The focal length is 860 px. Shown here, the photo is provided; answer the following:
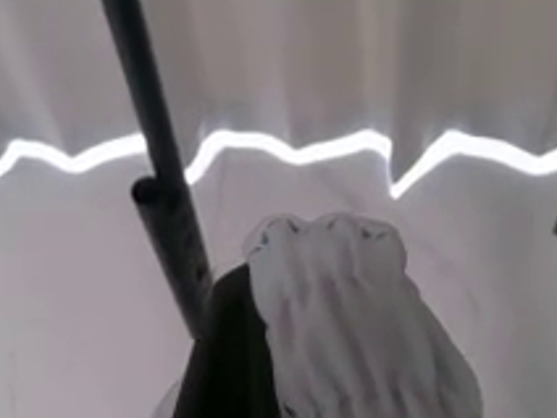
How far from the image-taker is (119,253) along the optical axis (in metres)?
1.484

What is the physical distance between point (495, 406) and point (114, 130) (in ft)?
2.611

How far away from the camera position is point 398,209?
1.486 m

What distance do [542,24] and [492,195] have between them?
1.087ft

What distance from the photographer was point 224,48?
1.397 metres

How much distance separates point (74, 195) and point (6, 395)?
40.6cm

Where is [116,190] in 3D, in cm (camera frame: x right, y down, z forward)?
(-30.2, -3.1, 155.8)

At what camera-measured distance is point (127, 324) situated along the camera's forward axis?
139.8 cm

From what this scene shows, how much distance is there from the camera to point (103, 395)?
1.328 metres

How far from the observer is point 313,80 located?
141.7 cm

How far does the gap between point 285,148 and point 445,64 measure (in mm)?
343

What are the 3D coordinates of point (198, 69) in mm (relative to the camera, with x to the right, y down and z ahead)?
(-138, -226, 1433)

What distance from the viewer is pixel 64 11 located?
1.310m

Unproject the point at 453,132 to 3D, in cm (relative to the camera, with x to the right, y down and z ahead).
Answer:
(28.5, -12.2, 147.4)

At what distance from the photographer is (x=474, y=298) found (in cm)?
137.7

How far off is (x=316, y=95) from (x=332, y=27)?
0.490ft

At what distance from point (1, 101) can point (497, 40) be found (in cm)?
82.8

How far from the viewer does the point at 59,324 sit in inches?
55.48
